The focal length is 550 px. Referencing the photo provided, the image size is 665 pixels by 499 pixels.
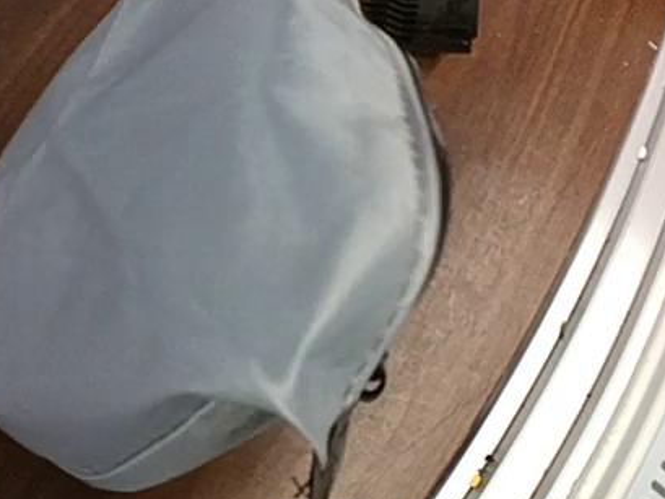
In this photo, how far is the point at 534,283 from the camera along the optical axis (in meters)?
0.229

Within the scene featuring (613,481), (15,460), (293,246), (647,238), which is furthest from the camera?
(647,238)

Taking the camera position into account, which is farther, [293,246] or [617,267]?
[617,267]

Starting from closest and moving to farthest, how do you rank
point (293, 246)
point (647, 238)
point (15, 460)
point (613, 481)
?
point (293, 246)
point (15, 460)
point (613, 481)
point (647, 238)

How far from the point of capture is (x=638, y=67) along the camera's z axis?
268mm

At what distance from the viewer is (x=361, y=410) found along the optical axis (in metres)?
0.204

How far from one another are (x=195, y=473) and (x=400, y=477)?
0.261 ft

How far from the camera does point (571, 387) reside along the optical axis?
0.224 metres

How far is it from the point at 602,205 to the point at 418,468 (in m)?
0.150

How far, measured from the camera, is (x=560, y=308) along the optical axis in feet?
0.754

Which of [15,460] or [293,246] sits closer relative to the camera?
[293,246]

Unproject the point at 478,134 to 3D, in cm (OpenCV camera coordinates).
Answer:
(6.6, -5.2, 23.7)

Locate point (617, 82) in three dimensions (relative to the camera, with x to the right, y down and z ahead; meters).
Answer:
(0.156, -0.090, 0.262)

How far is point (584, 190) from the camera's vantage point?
24.4 centimetres

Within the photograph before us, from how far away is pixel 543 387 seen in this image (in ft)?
0.726

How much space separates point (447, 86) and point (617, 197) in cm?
10.1

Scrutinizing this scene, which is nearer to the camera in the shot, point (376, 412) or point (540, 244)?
point (376, 412)

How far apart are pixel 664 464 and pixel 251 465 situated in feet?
0.654

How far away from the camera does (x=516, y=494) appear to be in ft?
0.690

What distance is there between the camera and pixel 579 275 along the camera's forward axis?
23.5 cm

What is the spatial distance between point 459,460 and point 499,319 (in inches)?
2.41

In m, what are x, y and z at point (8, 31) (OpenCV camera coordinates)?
(-0.146, -0.099, 0.204)

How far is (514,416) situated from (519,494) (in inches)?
1.38
